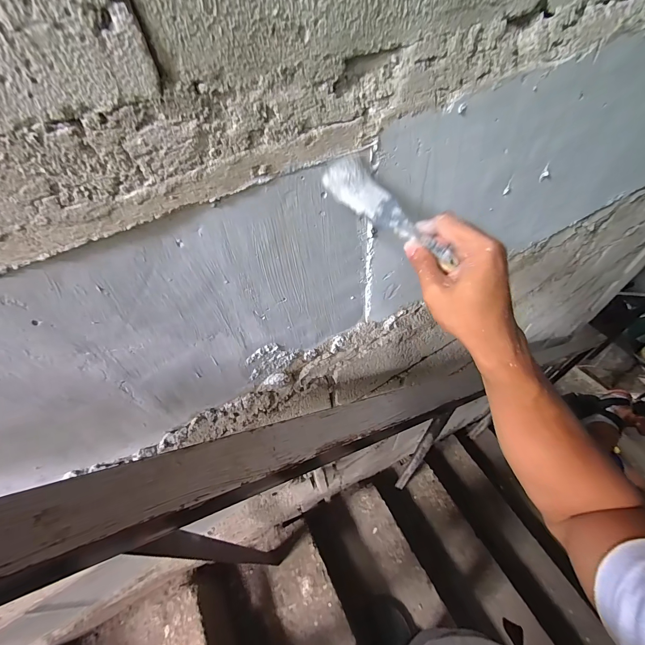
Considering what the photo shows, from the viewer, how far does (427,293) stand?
0.905 feet

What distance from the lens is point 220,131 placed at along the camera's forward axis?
248 millimetres

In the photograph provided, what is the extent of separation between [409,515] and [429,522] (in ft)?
0.291

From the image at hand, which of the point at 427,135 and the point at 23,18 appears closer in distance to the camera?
the point at 23,18

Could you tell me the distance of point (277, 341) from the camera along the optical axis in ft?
1.487

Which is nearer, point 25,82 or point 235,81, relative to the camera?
point 25,82

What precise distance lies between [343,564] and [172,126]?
1416 millimetres

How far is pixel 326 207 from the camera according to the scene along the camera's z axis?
341 millimetres

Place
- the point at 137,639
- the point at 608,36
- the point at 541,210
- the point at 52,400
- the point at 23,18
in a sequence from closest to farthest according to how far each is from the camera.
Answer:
1. the point at 23,18
2. the point at 52,400
3. the point at 608,36
4. the point at 541,210
5. the point at 137,639

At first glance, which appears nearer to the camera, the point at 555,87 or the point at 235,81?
the point at 235,81

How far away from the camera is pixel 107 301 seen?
0.958 ft

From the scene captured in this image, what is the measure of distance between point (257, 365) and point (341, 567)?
3.634 ft

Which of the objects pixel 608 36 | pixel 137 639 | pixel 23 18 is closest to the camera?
pixel 23 18

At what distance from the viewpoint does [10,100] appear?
185 millimetres

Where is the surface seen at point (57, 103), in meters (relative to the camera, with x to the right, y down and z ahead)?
(-0.162, -0.134, 0.195)

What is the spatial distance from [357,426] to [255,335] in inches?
6.93

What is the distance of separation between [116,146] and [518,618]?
5.951ft

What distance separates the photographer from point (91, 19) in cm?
18.0

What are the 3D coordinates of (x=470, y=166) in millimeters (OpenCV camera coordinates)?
(191, -201, 410)

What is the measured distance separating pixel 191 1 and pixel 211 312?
9.98 inches

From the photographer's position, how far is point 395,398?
0.483 meters

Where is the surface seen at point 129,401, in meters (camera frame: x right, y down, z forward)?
(-0.231, 0.095, 0.382)

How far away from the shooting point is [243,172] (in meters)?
0.273
